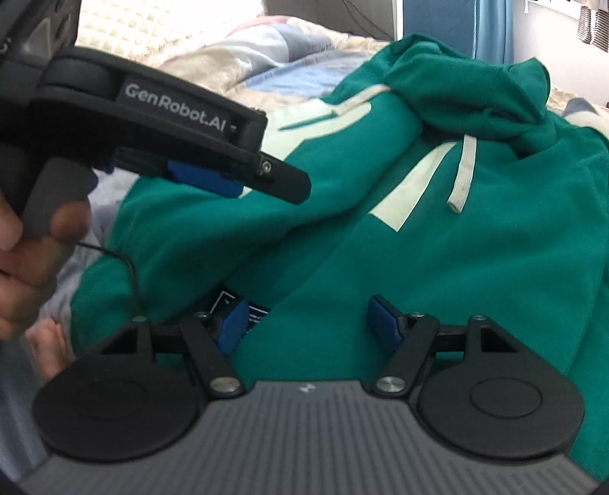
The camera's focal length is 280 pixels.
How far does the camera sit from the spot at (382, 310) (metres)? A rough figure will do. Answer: 0.11 metres
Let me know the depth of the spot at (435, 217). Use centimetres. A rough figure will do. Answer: 18 centimetres
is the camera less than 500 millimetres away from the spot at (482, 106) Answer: yes
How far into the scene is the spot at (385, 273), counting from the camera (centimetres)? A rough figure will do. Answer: 16 centimetres
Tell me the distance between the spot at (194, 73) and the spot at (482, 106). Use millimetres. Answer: 558 millimetres
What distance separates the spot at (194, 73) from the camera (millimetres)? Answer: 499 millimetres
